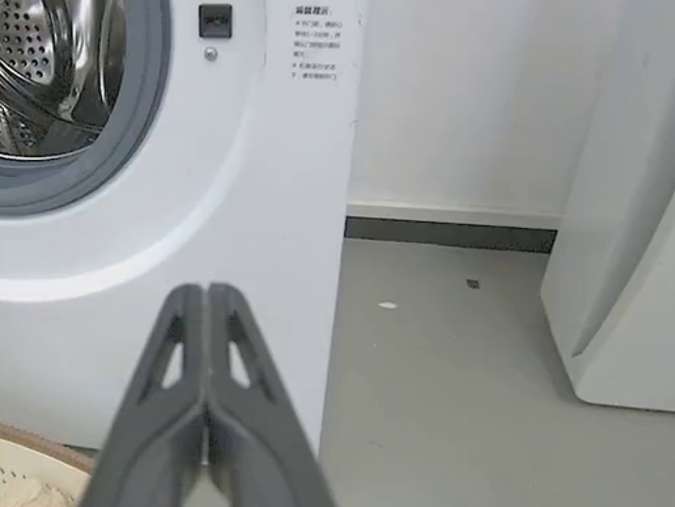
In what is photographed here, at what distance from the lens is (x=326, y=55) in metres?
0.421

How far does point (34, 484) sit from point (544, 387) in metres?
0.617

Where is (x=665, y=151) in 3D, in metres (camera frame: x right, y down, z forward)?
(0.299, -0.095, 0.675)

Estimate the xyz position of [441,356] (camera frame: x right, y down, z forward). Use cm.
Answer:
(13.1, 13.5, 88.6)

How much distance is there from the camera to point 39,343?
0.572m

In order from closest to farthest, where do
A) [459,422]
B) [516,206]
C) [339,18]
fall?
[339,18] → [459,422] → [516,206]

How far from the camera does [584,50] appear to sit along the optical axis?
91.7 cm

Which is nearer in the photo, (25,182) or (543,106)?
(25,182)

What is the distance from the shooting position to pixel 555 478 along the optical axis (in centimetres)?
74.5

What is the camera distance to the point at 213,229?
496 mm

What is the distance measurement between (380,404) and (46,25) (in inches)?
25.13

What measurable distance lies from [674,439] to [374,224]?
1.590ft

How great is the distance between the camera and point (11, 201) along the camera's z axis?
0.507m

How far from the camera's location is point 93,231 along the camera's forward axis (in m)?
0.520

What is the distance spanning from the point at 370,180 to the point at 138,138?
0.589 meters

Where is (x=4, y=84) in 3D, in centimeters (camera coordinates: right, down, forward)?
(-43.7, -22.8, 79.0)

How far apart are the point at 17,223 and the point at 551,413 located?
2.101ft

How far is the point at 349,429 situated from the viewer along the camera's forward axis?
0.768m

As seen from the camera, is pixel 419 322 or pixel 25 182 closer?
pixel 25 182

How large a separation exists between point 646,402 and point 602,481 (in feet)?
0.401

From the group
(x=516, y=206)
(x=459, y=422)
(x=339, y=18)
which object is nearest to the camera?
(x=339, y=18)

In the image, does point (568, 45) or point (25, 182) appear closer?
point (25, 182)

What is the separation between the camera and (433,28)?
35.51 inches
